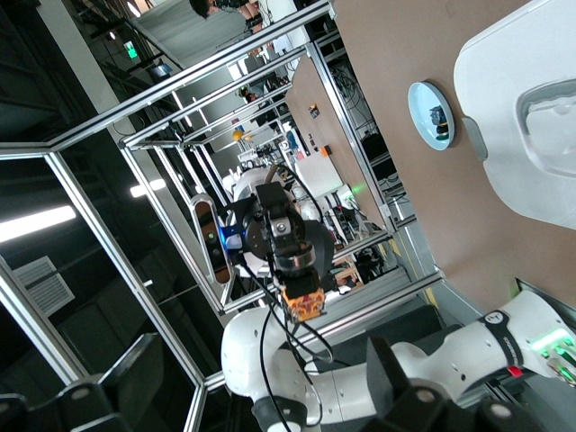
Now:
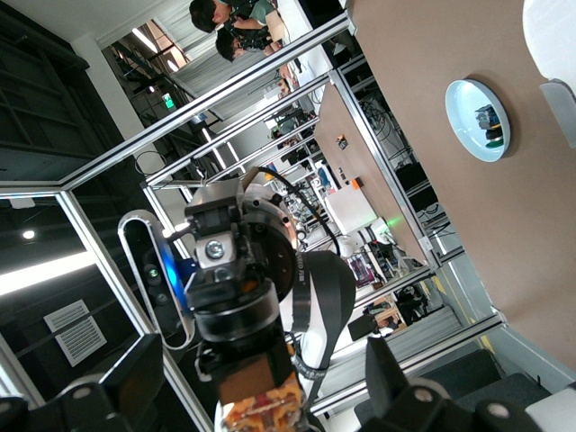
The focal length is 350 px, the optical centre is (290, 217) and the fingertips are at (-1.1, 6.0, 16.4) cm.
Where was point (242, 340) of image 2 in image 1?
[298, 271]
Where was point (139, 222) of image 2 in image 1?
[205, 203]
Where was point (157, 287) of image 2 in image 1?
[212, 245]
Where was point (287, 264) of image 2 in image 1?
[300, 231]
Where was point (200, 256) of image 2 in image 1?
[274, 230]
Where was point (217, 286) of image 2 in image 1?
[288, 246]
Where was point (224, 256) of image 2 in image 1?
[286, 230]
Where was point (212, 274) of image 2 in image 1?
[282, 240]
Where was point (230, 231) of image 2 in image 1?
[287, 217]
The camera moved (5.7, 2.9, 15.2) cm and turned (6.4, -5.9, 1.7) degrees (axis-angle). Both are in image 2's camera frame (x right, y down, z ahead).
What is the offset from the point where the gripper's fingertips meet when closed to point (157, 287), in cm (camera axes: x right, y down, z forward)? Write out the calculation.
Match in image 1: (212, 245)
Lens distortion: small
Without the rotation = (212, 245) rotated by (-6.4, 5.9, -1.7) degrees = (250, 286)
Shift in x = 250 - 157 = 93 px
Pixels from centre = 250 - 290 = -40 px
Depth = (focal length * move right - pixels from centre * move ahead) / shift = (350 * 5.7 - (-40) * 15.2) / 93 = (1995 - (-608)) / 93 = 2603 / 93 = 28.0 cm
Right of the camera = (x - centre x) * depth / focal length = (157 - 290) * 28.0 / 350 = -10.6 cm
Down from the camera = (y - centre y) * depth / focal length = (287 - 217) * 28.0 / 350 = 5.6 cm
Offset = (right, down, depth) - fingertips = (-10.6, 5.6, 28.0) - (-1.1, 6.0, 16.4) = (-9.5, -0.4, 11.6) cm
Between the fingers? no
